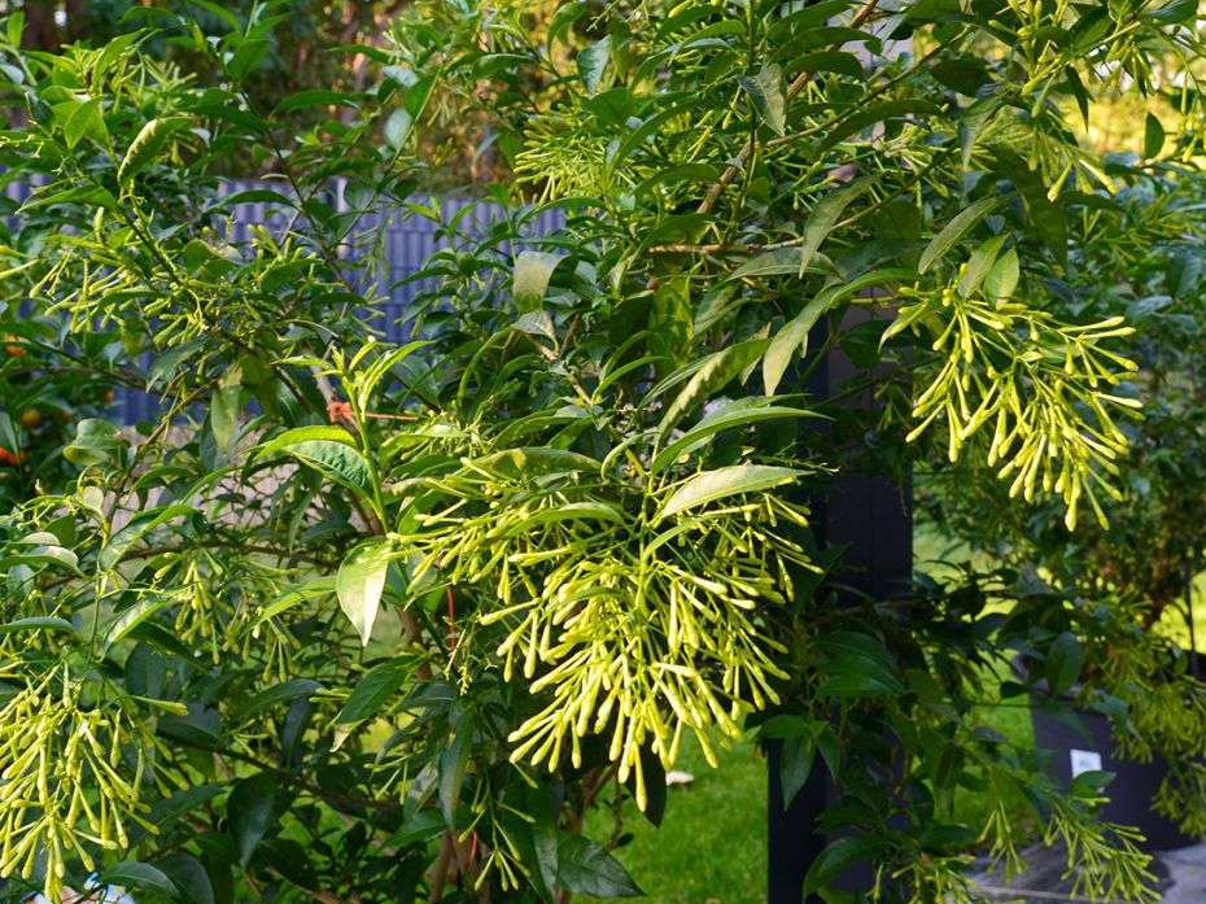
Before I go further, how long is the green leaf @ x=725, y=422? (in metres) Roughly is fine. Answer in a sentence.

Measured along its longest side, the green leaf @ x=725, y=422 is about 0.12 metres.

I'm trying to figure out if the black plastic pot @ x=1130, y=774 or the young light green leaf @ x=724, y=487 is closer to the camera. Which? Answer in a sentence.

Of the black plastic pot @ x=1130, y=774 and the young light green leaf @ x=724, y=487, nearest the camera position is the young light green leaf.

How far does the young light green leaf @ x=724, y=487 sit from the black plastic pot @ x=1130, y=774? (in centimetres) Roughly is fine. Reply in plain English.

Straight-line distance, the black plastic pot @ x=1130, y=774 to the young light green leaf @ x=724, y=487: 188 centimetres.

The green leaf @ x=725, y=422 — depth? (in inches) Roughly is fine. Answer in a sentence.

The camera is separated from the green leaf @ x=725, y=422 by 60 inches.

